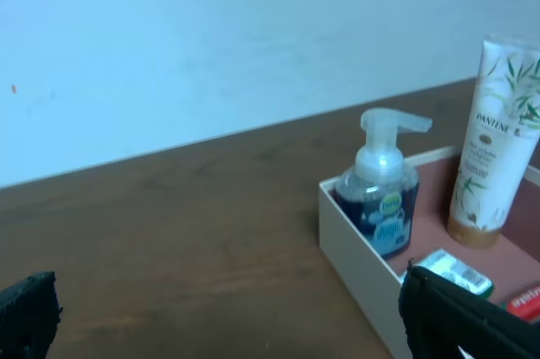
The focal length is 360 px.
Question: wrist camera vertical offset from the tool axis to the white tube at (525, 70)
Answer: Up 12 millimeters

Question: If the gripper moves 300 millimeters in the direction it points, is it still short of the white tube at (525, 70), or not?
Answer: No

Question: For alignment with the white tube at (525, 70), what lateral step should the arm take?
Answer: Right 243 millimeters

